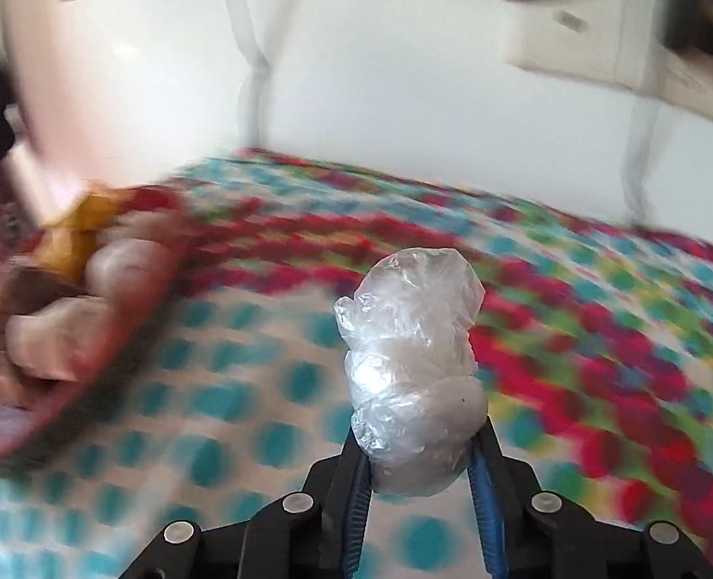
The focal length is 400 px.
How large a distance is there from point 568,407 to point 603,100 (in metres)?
0.217

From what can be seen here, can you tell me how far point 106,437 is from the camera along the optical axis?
0.643 feet

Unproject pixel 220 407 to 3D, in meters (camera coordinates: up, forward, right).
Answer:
(-0.057, 0.185, -0.069)

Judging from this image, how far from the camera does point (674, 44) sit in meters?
0.140

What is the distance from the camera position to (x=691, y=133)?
7.59 inches

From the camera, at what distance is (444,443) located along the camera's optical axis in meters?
0.093

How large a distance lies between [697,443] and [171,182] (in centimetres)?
55.0

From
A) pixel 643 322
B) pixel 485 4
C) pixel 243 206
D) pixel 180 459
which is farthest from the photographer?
pixel 243 206

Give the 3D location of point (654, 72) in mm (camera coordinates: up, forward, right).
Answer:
(154, 181, 188)

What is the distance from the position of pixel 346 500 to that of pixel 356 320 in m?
0.056

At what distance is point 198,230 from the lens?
0.348 m

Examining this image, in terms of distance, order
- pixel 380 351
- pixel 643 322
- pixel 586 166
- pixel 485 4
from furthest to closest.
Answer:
pixel 586 166
pixel 485 4
pixel 643 322
pixel 380 351

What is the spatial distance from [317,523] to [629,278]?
25.6 cm

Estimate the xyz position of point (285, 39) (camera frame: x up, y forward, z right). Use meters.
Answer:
(0.246, 0.334, -0.079)

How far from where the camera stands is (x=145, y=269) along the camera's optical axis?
0.263 m

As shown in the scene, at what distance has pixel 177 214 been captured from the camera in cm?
30.9

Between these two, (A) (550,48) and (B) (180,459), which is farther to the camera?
(A) (550,48)

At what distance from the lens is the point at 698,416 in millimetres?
145

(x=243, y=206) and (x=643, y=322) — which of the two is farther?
(x=243, y=206)

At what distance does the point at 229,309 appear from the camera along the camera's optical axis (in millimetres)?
261

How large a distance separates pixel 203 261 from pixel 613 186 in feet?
1.084

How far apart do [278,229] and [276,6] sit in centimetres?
22.7
